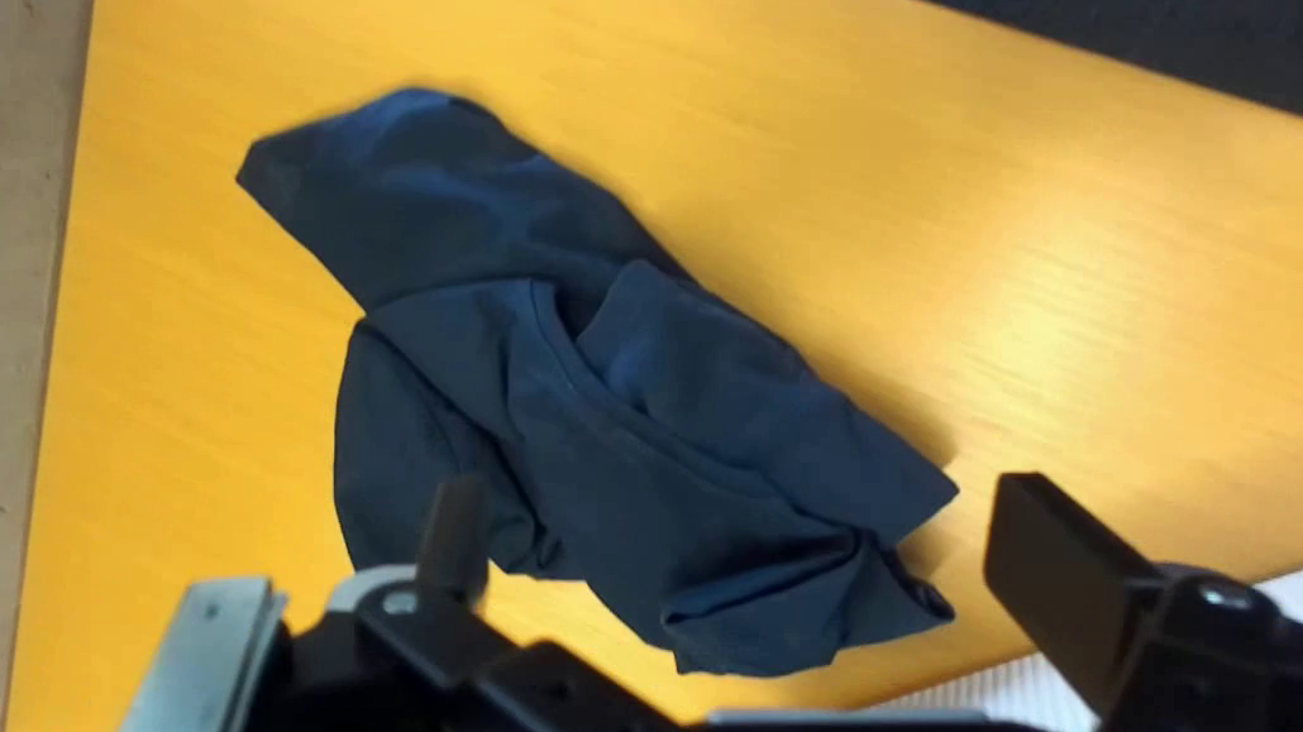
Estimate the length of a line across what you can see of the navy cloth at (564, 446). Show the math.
Real span ≈ 42.9 cm
Edge pixels: (238, 175), (827, 665)
Span in pixels = sqrt((827 - 238)^2 + (665 - 175)^2) = 766 px
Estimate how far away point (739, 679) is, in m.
0.517
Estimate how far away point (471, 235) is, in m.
0.489
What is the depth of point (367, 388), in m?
0.510
